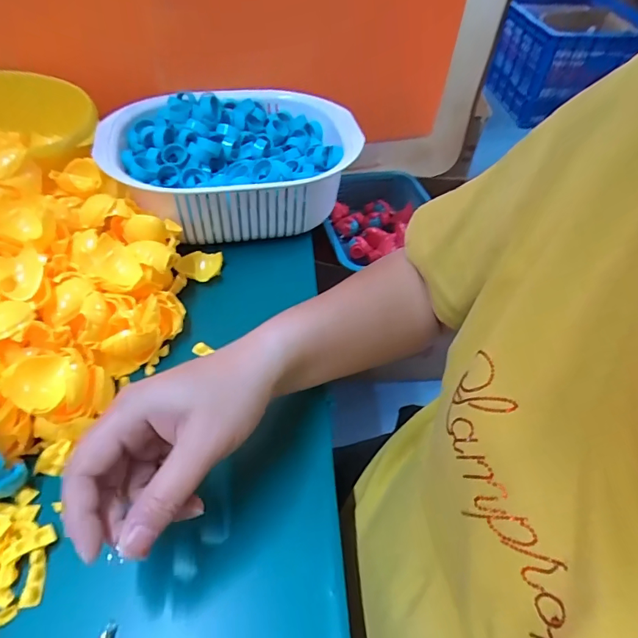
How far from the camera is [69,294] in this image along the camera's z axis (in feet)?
1.140

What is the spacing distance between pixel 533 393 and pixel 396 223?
35.42 inches

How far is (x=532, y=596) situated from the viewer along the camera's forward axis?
8.31 inches

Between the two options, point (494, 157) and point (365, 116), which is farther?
point (494, 157)

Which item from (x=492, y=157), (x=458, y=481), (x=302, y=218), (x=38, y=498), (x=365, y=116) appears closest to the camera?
(x=458, y=481)

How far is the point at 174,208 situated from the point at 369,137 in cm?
32.1

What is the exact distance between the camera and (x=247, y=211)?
1.459 feet

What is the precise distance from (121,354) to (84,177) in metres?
0.193

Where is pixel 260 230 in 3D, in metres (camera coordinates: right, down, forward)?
(-0.062, -0.092, 0.477)

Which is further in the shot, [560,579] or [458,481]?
[458,481]

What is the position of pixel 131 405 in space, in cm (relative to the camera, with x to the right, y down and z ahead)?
(-9.9, 4.5, 23.9)

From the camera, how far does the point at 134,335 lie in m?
0.352

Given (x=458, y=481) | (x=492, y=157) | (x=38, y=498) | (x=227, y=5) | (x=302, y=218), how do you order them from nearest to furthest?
(x=458, y=481) → (x=38, y=498) → (x=227, y=5) → (x=302, y=218) → (x=492, y=157)

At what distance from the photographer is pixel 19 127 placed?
1.919 ft

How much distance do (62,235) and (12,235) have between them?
0.117ft

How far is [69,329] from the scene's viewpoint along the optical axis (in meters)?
0.347

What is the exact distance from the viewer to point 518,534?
0.720ft

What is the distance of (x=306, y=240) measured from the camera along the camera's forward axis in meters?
0.497

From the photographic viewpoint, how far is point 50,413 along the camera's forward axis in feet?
1.000

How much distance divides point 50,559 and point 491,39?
1.184m

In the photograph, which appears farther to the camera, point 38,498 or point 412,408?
point 412,408

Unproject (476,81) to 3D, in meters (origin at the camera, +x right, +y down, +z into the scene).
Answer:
(0.376, -0.567, 1.086)

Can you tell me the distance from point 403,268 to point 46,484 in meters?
0.310
